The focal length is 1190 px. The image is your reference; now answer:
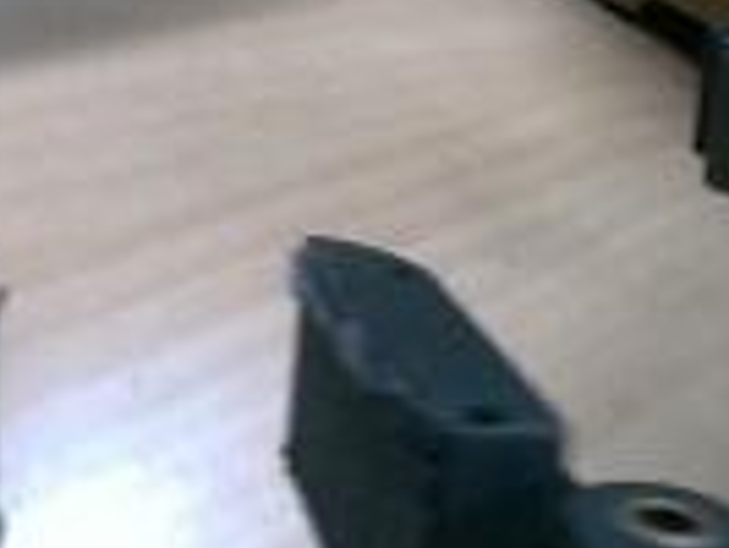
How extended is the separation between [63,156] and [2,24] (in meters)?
0.041

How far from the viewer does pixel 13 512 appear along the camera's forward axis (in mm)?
170

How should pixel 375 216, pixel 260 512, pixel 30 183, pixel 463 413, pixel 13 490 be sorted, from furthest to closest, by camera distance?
pixel 375 216
pixel 30 183
pixel 260 512
pixel 13 490
pixel 463 413

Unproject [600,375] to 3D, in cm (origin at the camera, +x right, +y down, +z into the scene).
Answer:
(4.7, 2.2, 26.4)

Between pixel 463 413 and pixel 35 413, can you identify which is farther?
pixel 35 413

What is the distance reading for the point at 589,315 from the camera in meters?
0.278

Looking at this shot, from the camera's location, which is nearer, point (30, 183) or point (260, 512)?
point (260, 512)

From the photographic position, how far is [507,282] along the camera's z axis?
0.272m

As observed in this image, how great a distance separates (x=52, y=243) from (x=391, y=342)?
13.0cm

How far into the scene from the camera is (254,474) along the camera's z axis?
0.199m

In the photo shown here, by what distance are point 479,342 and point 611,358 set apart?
0.178m

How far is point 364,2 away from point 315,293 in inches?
9.24

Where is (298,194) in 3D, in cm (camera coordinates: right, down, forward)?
(-1.5, -1.7, 25.8)

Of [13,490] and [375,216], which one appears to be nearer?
[13,490]

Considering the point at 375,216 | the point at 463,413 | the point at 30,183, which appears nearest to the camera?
the point at 463,413

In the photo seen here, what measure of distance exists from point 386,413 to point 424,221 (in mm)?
185

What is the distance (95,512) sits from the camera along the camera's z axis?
0.177 meters

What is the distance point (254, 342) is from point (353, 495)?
126mm

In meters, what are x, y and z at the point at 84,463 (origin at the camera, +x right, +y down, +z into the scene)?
(-0.044, 0.030, 0.183)

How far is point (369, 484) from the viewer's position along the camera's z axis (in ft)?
0.304

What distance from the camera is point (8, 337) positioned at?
192 mm

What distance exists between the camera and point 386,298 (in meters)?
0.104

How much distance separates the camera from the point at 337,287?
106 mm
